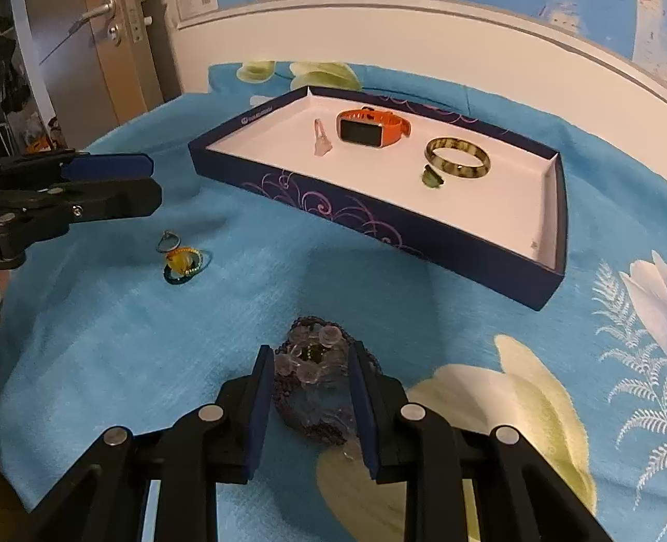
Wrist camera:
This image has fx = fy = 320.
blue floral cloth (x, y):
(463, 332)
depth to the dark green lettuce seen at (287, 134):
not in the image
